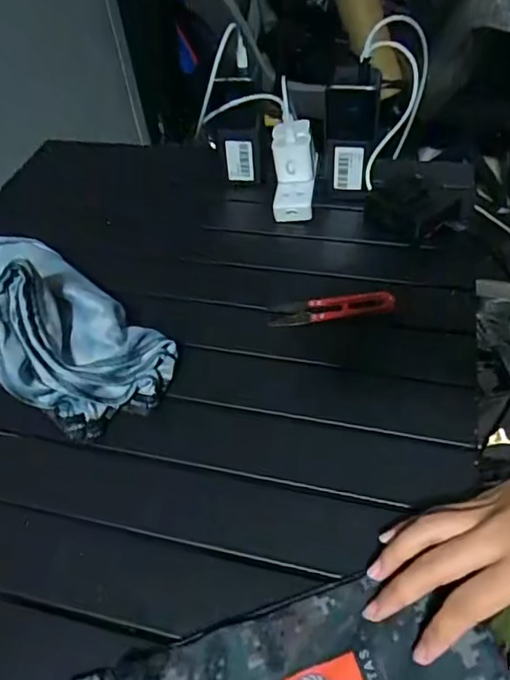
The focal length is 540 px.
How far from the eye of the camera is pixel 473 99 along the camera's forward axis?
46.11 inches

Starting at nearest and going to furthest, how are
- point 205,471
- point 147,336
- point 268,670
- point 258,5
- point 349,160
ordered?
point 268,670
point 205,471
point 147,336
point 349,160
point 258,5

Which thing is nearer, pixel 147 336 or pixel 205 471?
pixel 205 471

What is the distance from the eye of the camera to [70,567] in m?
0.371

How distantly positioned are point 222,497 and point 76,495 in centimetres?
10.9

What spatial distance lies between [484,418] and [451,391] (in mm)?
61

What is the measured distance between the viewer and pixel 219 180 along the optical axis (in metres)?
0.647

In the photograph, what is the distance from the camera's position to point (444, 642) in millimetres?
297

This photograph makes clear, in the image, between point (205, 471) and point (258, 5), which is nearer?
point (205, 471)

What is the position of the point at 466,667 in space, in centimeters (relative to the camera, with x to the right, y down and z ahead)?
(11.9, 18.5, 30.8)

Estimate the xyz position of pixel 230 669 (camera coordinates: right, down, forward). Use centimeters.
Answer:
(-1.4, 18.9, 31.3)

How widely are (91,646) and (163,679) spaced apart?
57 mm

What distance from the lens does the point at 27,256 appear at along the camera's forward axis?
53.1 centimetres

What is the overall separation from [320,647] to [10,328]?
0.312 metres

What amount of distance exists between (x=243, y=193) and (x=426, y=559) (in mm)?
464

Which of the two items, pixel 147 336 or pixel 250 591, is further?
pixel 147 336

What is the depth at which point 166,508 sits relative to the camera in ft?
1.306

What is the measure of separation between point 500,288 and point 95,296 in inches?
34.15

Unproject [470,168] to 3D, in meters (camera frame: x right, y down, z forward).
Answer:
(0.534, -0.424, 1.351)

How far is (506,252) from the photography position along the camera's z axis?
3.704 feet

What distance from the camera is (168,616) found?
0.349 m

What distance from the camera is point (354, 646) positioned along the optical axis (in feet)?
1.047

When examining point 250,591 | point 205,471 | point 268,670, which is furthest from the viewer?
point 205,471
